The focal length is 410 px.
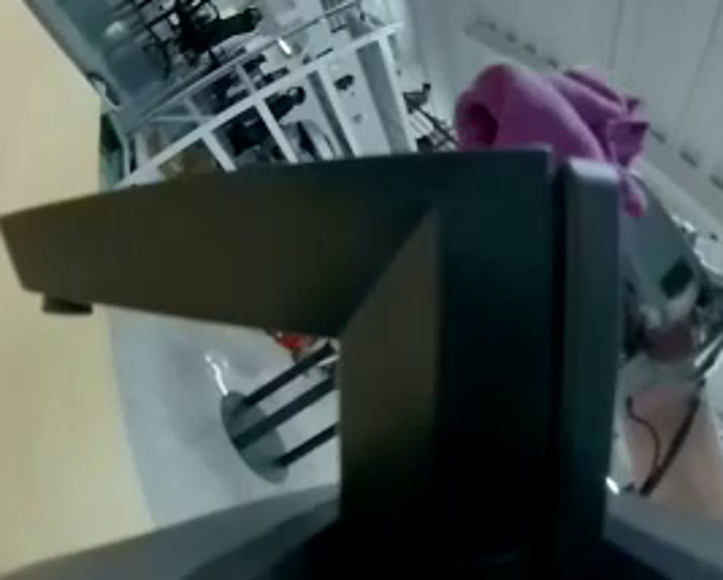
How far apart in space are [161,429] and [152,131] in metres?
1.929

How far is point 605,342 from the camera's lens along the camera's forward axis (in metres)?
0.057

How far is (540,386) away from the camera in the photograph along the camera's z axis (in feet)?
0.196

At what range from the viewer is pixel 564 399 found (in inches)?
2.32

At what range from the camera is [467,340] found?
63mm

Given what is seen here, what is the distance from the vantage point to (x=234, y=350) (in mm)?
2600

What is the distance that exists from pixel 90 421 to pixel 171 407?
1.519 metres

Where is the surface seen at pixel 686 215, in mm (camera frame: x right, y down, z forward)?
(1779, -426, 1808)

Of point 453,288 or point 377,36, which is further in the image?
point 377,36

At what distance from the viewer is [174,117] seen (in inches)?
93.33

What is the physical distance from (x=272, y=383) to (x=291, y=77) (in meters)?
1.675

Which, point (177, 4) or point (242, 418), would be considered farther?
point (177, 4)

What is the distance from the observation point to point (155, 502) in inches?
48.54

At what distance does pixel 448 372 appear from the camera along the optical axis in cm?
6.4

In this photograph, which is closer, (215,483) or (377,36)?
(215,483)

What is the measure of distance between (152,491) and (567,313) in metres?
1.559

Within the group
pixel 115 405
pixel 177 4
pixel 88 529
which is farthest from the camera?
pixel 177 4

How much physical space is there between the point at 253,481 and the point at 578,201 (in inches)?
80.96

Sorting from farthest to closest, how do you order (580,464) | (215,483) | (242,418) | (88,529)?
(242,418) > (215,483) > (88,529) > (580,464)

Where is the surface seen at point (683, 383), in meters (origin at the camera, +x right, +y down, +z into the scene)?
(0.193, 0.058, 0.198)

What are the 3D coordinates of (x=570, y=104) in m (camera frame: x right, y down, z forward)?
(0.076, -0.071, 0.132)

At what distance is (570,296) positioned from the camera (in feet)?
0.192
